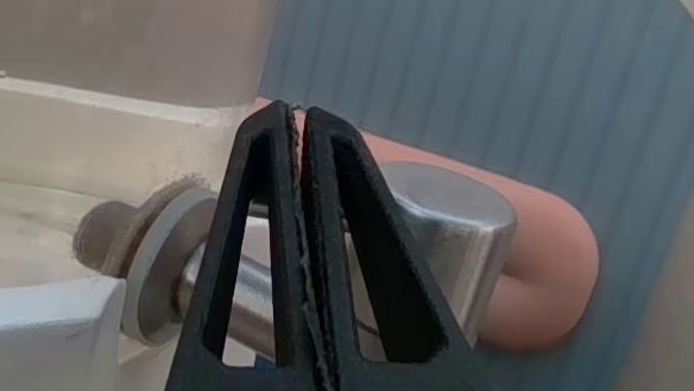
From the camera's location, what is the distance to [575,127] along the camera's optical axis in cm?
107.1

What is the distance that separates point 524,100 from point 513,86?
2.4cm

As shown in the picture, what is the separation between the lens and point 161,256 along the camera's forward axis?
0.525ft

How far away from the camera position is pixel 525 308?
1.066 m

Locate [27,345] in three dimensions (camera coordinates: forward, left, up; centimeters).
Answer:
(13.3, 5.7, -2.7)

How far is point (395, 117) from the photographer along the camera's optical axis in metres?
1.136

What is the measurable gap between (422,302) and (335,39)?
1072 millimetres

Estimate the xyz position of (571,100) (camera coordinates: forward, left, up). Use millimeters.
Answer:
(1067, -284, 125)

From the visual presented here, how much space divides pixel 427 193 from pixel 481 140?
990 mm

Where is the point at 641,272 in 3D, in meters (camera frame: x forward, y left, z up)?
(1.087, -0.373, -0.098)

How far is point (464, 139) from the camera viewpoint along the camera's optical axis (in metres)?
1.115

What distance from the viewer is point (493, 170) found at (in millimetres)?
1107

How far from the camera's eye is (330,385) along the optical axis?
82mm

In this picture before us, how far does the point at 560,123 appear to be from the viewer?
3.529 feet

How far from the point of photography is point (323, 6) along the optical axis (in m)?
1.136

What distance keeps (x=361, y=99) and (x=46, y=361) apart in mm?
1025

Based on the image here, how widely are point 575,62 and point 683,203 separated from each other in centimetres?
22.2
